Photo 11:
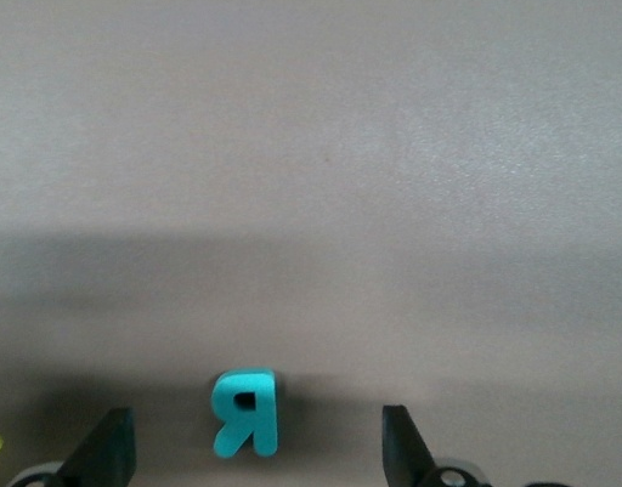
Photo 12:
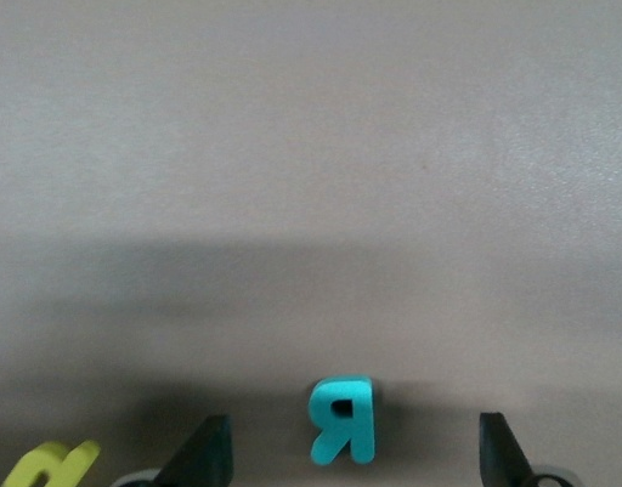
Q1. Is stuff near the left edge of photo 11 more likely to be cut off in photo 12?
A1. No.

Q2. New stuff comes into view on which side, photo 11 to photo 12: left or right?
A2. Left.

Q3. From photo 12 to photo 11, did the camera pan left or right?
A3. Right.

